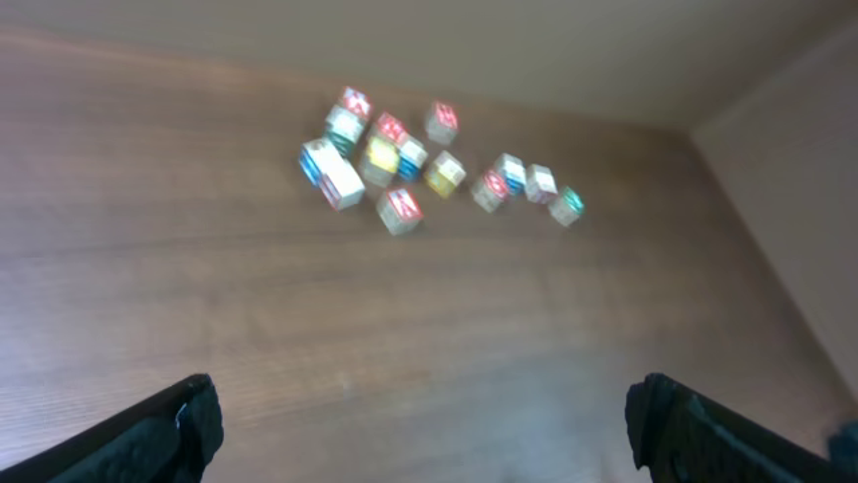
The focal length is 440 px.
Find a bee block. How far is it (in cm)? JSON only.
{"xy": [400, 213], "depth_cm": 45.2}
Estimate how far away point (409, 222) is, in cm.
46.3
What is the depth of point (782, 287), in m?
0.780
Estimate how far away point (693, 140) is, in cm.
91.4
